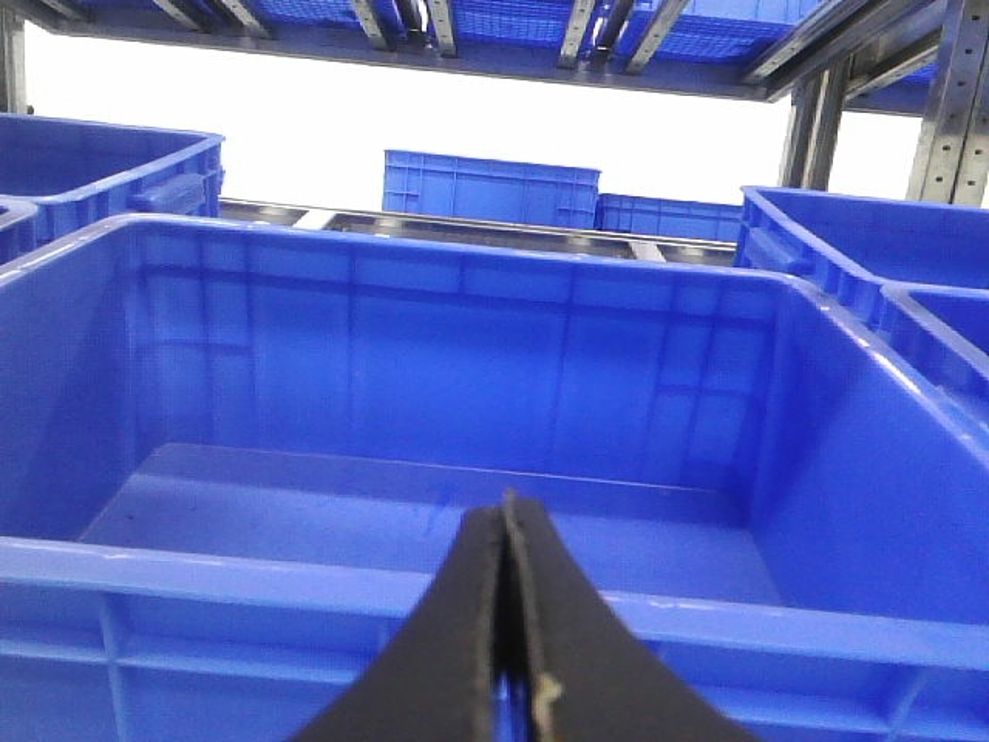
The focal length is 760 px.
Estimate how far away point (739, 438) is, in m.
0.51
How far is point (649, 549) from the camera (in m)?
0.47
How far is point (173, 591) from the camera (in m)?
0.18
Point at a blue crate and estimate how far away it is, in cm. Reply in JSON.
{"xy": [424, 184], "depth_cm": 152.1}
